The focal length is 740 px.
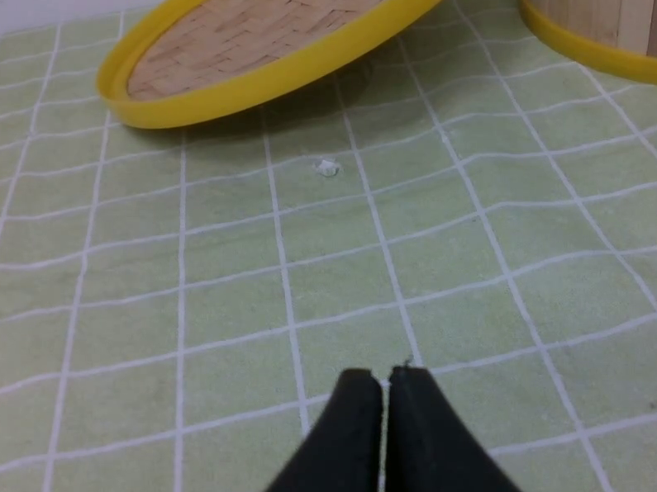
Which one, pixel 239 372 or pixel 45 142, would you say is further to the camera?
pixel 45 142

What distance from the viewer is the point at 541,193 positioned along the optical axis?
0.354m

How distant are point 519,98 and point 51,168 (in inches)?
10.71

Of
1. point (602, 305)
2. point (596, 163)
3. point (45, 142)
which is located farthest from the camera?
point (45, 142)

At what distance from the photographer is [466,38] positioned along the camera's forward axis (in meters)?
0.475

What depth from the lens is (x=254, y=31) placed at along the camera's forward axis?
0.506 metres

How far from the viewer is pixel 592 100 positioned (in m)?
0.404

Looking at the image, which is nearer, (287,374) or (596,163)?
(287,374)

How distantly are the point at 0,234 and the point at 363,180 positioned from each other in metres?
0.192

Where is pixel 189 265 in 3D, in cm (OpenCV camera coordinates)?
(-6.6, 0.9, 36.0)

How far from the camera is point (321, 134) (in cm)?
42.3

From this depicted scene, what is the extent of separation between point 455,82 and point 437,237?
13.4 centimetres

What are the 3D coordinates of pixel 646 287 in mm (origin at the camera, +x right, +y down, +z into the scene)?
(130, 17, 301)

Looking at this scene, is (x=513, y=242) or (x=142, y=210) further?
(x=142, y=210)

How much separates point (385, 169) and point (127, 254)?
13.7 cm

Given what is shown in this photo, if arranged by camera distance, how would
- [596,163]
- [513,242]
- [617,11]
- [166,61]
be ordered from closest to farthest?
[513,242]
[596,163]
[617,11]
[166,61]

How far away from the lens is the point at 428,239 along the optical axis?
34.4 centimetres

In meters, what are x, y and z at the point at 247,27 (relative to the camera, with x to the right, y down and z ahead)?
(-0.055, -0.150, 0.514)

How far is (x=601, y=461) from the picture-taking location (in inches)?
9.89

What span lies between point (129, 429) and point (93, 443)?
0.045 ft

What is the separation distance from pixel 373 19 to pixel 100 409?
0.212 meters

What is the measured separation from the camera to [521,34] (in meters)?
0.468

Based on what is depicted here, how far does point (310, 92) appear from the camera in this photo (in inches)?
18.05
